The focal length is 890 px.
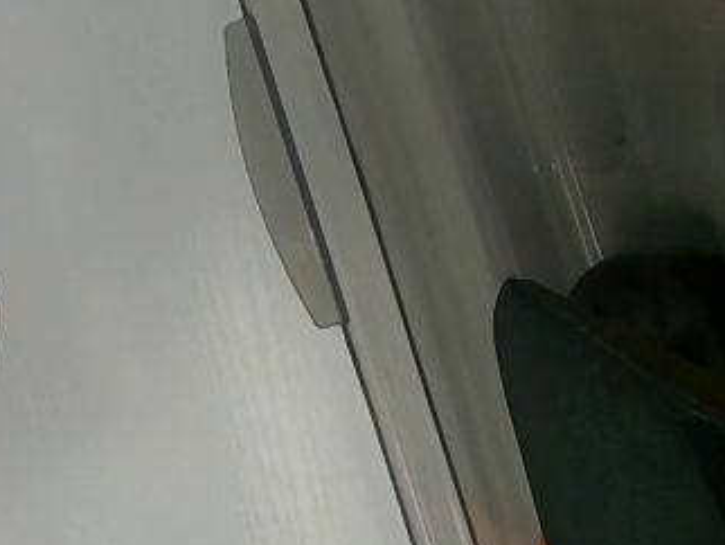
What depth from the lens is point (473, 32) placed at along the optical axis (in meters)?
0.31

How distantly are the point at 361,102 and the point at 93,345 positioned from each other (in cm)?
15.4

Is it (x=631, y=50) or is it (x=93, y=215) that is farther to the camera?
(x=93, y=215)

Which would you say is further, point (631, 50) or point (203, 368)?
point (203, 368)

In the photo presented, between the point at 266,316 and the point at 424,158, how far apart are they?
8.7 cm

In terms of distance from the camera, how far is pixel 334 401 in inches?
13.62

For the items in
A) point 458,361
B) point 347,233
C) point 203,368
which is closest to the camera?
point 347,233

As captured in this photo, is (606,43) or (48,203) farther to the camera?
(48,203)

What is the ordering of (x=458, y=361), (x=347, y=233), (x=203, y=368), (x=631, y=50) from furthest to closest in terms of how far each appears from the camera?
(x=203, y=368) → (x=458, y=361) → (x=631, y=50) → (x=347, y=233)

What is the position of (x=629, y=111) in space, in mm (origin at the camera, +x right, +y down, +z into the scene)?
(89, -55, 305)

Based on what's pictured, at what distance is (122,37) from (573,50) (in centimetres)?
17.5

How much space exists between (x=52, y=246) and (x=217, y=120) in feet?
0.31

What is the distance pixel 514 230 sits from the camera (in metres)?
0.32

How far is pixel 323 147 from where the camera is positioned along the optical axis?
9.59 inches

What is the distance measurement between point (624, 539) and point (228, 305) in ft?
0.84

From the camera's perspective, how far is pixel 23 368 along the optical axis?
37.8cm

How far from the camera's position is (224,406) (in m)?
0.36

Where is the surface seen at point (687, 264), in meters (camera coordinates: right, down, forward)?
(0.093, -0.003, 0.268)

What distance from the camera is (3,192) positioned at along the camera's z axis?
1.210 ft

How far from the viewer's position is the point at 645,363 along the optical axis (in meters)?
0.11

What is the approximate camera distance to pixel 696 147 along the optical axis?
0.990 ft

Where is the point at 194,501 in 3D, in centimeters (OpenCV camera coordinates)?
(-7.0, 9.4, 36.7)

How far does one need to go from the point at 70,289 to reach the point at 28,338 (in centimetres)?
3.2
